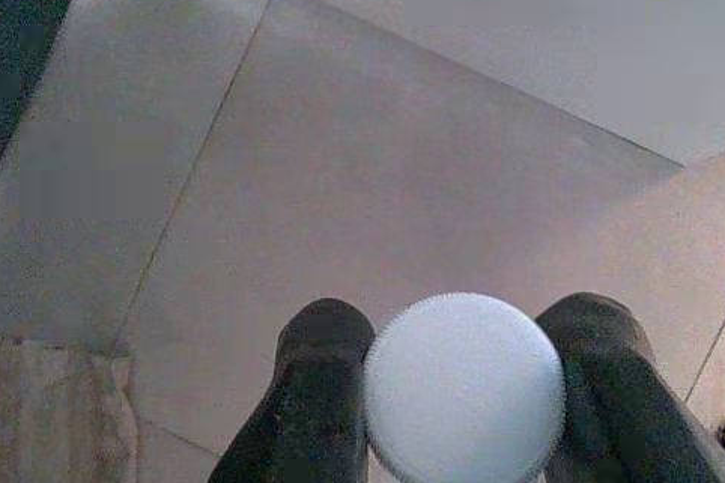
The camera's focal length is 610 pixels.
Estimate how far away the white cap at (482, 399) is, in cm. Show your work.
Physical span ≈ 2.6 cm
Endpoints: (364, 399), (563, 399)
Span in pixels = 563 - 364 = 199 px
Distance from the camera = focal length · physical span / span in pixels = 610 · 2.6 / 199 = 8.0 cm
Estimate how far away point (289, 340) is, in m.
0.099
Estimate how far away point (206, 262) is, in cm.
69.1
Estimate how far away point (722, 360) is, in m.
0.639
